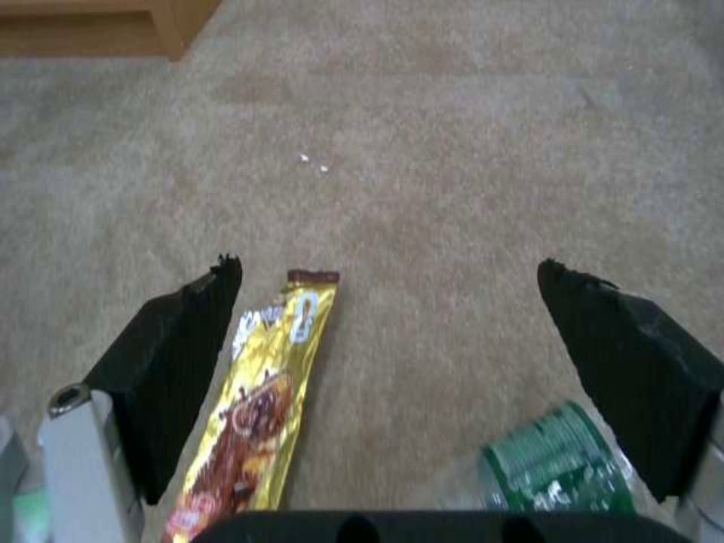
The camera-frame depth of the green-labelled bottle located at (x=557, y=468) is 17 centimeters.
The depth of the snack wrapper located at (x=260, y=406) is 26 centimeters.
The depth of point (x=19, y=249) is 38 centimeters.
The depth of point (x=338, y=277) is 29 centimeters.
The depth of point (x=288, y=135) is 43 centimeters.
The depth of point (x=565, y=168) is 35 centimeters.
